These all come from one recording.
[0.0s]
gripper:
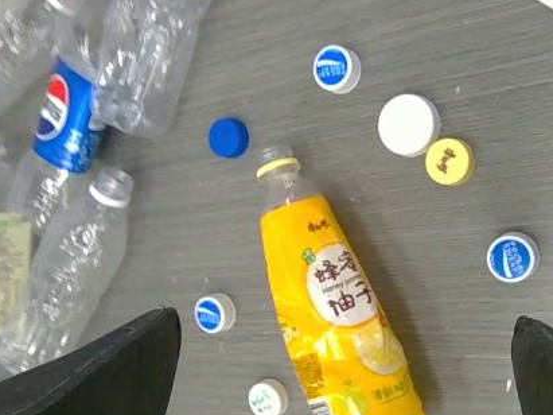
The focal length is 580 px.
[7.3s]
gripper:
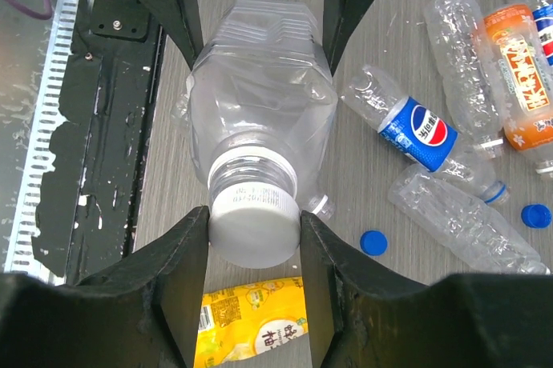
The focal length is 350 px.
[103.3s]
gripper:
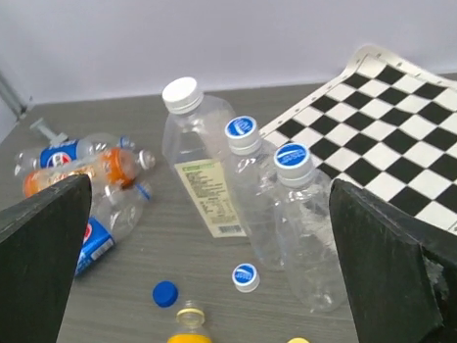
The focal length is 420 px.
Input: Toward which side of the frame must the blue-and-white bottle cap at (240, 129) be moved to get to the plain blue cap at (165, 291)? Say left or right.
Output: left
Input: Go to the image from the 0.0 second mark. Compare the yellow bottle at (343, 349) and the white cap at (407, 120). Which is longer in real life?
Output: yellow bottle
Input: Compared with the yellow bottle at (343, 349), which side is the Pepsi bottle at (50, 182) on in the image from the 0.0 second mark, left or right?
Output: left
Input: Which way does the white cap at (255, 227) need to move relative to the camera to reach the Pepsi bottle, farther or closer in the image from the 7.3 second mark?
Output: farther
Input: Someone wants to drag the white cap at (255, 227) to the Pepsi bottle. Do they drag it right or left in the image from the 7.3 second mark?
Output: right
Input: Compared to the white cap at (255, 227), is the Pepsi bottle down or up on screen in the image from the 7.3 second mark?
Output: up
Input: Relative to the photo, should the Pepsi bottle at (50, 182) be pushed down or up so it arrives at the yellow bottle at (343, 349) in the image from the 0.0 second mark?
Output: down
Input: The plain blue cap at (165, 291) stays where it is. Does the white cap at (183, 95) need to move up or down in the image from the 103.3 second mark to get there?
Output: down
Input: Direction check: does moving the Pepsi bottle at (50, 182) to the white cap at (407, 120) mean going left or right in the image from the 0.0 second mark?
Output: right
